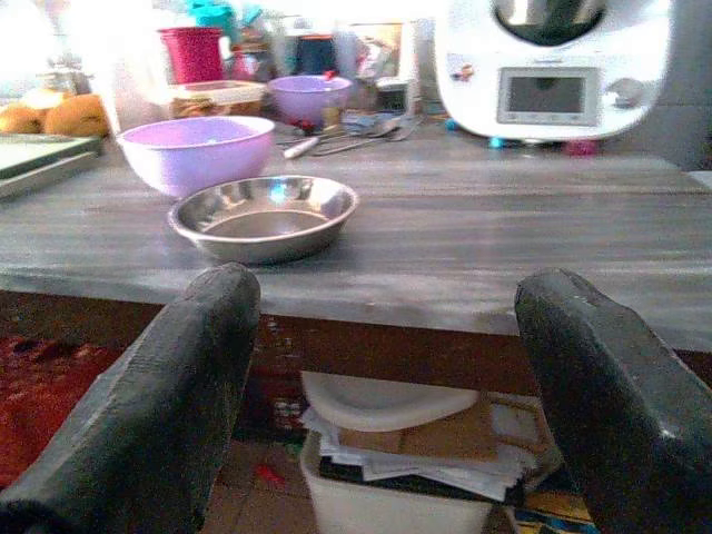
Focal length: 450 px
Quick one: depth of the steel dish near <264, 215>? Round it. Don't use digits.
fifteen inches
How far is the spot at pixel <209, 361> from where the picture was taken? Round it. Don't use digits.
three inches
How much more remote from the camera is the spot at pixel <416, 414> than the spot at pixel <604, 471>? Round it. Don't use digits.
twenty-seven inches
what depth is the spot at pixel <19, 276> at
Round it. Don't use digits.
thirteen inches
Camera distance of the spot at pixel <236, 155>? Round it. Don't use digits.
fifteen inches
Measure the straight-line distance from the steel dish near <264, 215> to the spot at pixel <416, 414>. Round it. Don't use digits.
twenty inches
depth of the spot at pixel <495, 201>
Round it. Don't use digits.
seventeen inches
